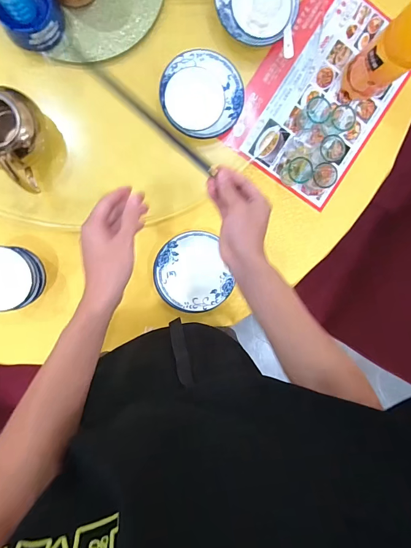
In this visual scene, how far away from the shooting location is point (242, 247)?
1.494 ft

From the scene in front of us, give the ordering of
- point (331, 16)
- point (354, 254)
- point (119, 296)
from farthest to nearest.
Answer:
point (354, 254) > point (331, 16) > point (119, 296)

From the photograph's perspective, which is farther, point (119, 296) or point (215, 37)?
point (215, 37)

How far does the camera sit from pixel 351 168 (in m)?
0.763

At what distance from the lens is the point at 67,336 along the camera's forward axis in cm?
38.3

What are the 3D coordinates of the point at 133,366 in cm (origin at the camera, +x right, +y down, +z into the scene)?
(-11.4, 14.6, 54.4)

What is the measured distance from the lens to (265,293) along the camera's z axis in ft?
1.470

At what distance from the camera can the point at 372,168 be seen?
2.466 ft

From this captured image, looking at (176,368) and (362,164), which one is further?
(362,164)

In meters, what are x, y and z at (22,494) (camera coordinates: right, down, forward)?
(-0.173, 0.209, 0.325)

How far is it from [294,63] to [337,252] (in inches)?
21.90

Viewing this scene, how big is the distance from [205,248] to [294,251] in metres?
0.211

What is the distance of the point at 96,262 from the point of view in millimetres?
413

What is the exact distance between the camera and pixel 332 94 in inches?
29.26

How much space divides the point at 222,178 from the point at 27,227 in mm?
435

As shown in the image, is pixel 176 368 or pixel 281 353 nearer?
pixel 281 353

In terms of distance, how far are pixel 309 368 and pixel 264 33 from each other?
645 millimetres

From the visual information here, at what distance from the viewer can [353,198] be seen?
0.757 meters

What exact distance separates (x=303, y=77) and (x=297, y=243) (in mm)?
351

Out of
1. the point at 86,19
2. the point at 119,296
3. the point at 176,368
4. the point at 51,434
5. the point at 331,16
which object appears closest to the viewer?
the point at 51,434

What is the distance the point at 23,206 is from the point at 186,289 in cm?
36.5

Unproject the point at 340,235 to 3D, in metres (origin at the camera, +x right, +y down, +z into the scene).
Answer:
(0.302, -0.086, 0.767)

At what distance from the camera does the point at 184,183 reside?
0.705 m
